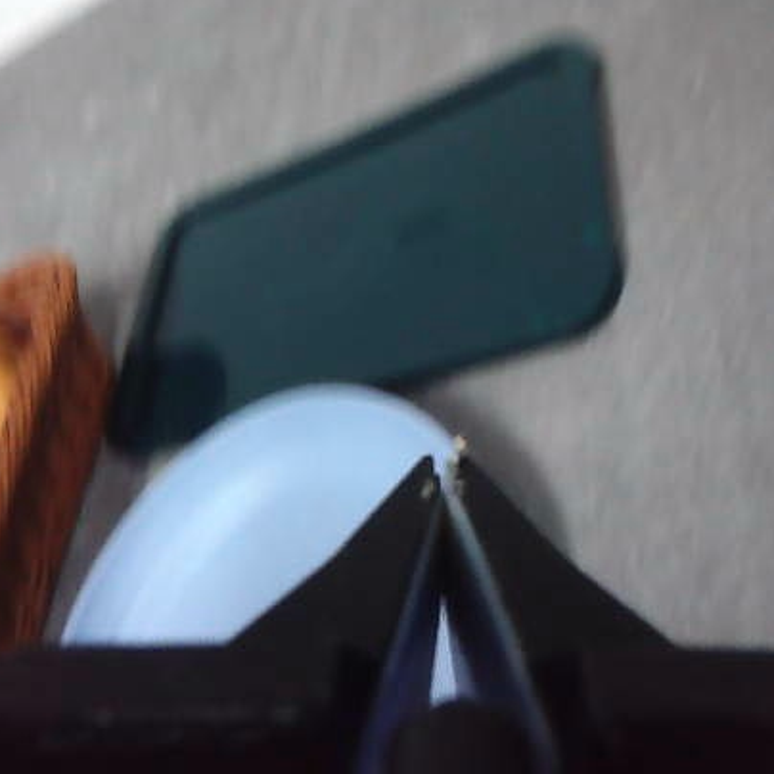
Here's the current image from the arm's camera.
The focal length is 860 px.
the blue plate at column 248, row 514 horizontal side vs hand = Left
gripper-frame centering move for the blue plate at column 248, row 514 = 7.9 cm left, 12.8 cm down
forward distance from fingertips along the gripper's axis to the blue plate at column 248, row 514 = 18.8 cm
